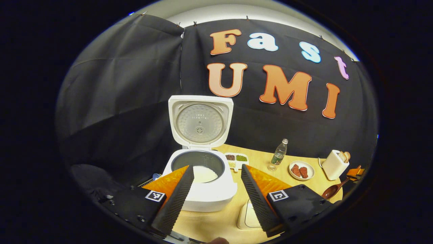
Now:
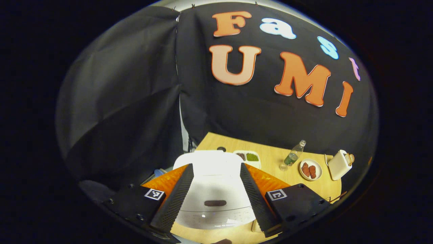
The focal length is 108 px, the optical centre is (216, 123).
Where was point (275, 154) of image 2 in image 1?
[265, 156]
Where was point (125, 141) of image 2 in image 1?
[131, 138]
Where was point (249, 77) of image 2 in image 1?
[238, 90]
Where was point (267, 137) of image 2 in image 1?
[257, 142]
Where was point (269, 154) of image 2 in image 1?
[258, 156]
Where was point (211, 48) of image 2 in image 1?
[208, 66]
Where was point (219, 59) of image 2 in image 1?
[214, 75]
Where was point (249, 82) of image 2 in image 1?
[238, 94]
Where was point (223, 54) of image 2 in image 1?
[217, 71]
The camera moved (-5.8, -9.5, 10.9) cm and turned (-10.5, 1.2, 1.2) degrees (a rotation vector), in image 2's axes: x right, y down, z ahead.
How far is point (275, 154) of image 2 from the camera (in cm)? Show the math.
Same point in image 1: (265, 156)
Lens distortion: too large to triangulate
Estimated depth ≈ 59.4 cm
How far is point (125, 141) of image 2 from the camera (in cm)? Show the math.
Same point in image 1: (131, 138)
Lens distortion: too large to triangulate
Estimated depth ≈ 44.7 cm
